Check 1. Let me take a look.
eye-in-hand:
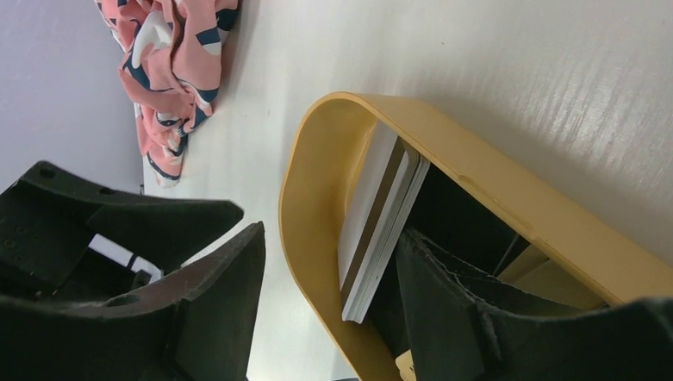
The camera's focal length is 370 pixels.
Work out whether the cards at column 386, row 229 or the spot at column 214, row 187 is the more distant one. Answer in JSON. {"answer": "spot at column 214, row 187"}
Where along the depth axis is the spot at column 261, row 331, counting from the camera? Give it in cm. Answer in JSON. {"answer_cm": 34}
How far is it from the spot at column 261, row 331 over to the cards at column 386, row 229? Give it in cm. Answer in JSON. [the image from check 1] {"answer_cm": 24}
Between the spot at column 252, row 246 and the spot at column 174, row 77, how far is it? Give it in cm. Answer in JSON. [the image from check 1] {"answer_cm": 24}
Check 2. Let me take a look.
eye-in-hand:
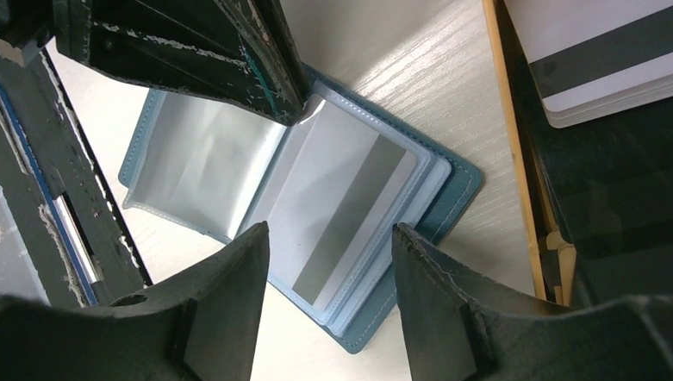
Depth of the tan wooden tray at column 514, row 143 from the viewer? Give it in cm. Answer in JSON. {"answer_cm": 10}
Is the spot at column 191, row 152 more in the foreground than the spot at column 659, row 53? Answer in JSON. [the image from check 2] {"answer": false}
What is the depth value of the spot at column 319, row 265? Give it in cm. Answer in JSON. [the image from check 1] {"answer_cm": 19}
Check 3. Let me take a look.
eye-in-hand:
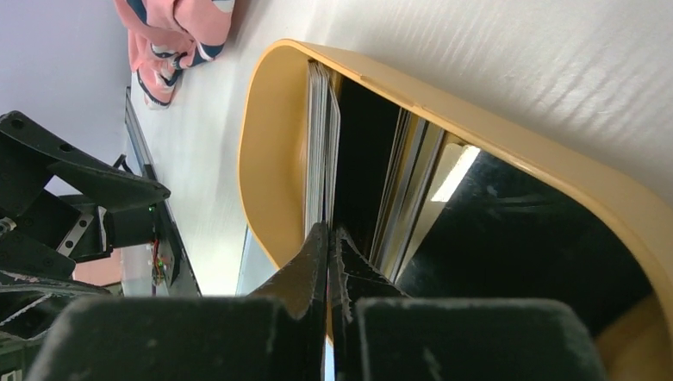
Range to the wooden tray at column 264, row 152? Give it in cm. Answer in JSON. {"answer_cm": 19}
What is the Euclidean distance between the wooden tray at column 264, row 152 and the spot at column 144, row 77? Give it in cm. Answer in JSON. {"answer_cm": 33}
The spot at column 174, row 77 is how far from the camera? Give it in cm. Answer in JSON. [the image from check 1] {"answer_cm": 31}
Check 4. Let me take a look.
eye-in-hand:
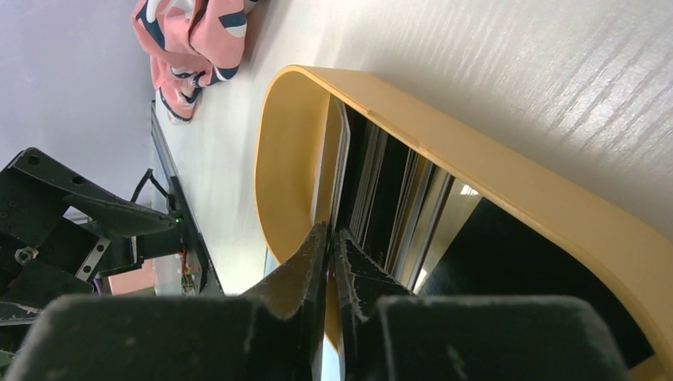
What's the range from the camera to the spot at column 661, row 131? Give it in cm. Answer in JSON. {"answer_cm": 9}
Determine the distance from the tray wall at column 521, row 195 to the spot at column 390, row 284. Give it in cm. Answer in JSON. {"answer_cm": 4}
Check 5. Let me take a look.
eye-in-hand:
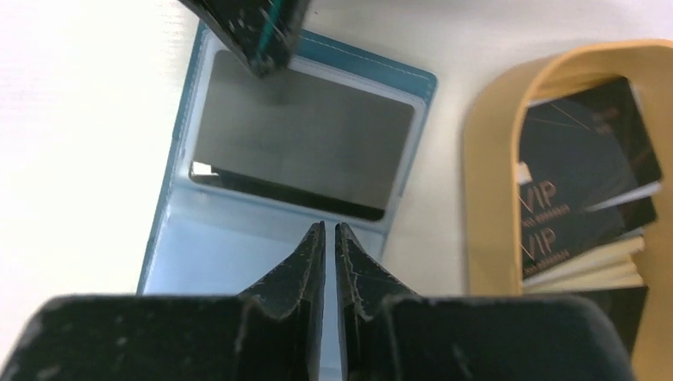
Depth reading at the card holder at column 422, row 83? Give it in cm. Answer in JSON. {"answer_cm": 17}
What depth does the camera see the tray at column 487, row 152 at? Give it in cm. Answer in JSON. {"answer_cm": 16}
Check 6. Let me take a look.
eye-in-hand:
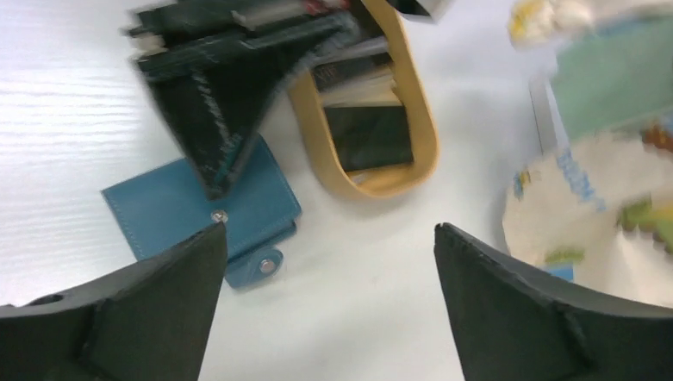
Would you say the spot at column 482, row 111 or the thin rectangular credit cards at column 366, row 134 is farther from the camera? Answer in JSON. {"answer": "spot at column 482, row 111"}
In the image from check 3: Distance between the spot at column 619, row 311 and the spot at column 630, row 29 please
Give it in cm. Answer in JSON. {"answer_cm": 7}
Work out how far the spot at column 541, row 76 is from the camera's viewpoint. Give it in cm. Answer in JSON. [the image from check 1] {"answer_cm": 13}
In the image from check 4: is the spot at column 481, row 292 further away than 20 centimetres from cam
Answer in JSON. {"answer": false}
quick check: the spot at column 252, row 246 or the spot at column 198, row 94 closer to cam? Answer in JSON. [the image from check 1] {"answer": "spot at column 252, row 246"}
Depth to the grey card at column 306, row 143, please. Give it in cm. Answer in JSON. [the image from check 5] {"answer_cm": 16}
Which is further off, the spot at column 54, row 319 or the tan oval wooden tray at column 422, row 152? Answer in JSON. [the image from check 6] {"answer": "tan oval wooden tray at column 422, row 152"}
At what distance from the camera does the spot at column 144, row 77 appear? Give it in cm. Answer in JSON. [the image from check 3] {"answer_cm": 44}
